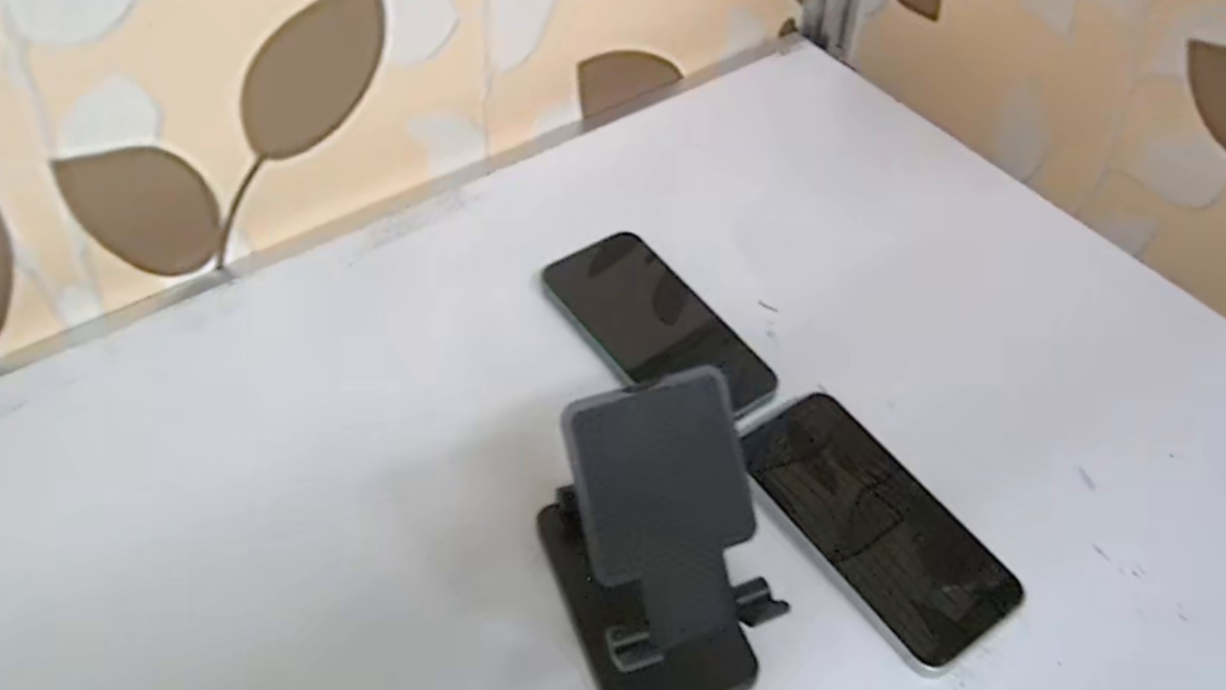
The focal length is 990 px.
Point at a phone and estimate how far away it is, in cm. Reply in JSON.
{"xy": [866, 514], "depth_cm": 48.5}
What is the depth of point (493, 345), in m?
0.558
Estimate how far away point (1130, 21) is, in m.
0.647
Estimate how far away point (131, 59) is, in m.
0.513
